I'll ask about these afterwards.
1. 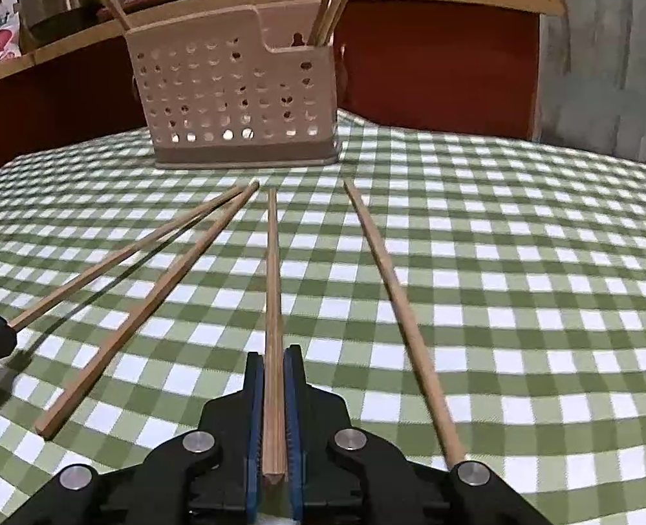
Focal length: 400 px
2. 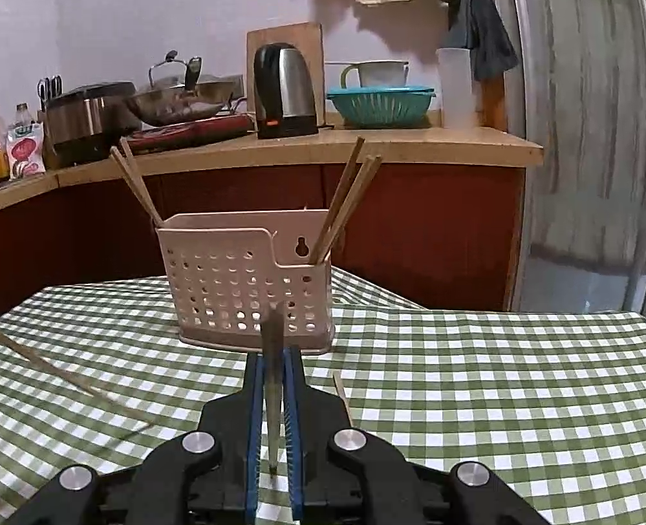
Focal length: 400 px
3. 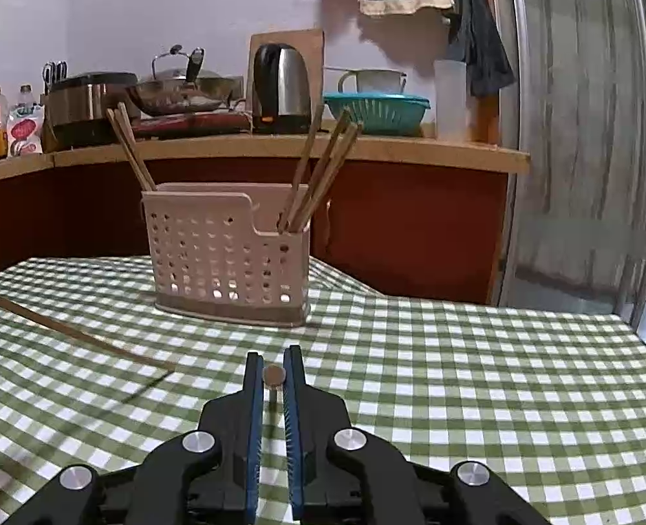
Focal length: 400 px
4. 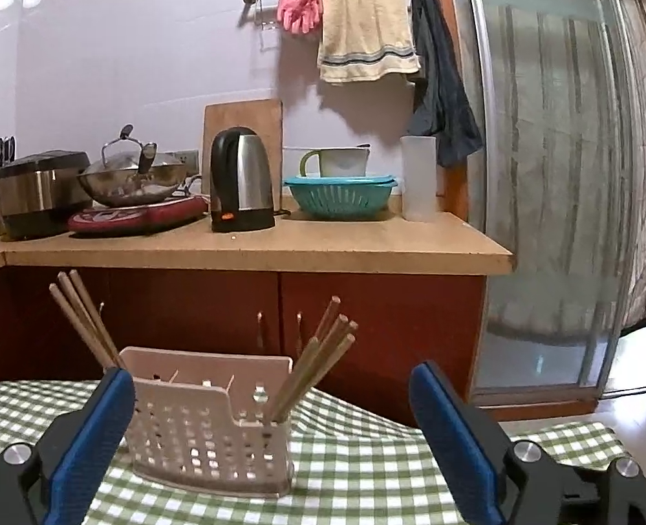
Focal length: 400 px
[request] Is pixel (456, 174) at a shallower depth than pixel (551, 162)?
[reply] Yep.
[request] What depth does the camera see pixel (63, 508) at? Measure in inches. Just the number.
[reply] 2.3
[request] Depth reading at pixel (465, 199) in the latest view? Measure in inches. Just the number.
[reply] 45.4
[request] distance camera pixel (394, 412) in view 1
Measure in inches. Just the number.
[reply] 5.8
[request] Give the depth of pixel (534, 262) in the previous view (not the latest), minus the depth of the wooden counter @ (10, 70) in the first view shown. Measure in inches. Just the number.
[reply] 34.1
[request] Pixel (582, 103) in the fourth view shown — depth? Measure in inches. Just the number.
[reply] 50.5
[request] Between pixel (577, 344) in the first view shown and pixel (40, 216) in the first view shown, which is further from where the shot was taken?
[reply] pixel (40, 216) in the first view shown
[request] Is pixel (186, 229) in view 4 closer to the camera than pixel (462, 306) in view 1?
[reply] Nope.
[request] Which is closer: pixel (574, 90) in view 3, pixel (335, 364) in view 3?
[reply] pixel (335, 364) in view 3
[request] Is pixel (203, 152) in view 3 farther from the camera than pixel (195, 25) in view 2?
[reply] Nope.
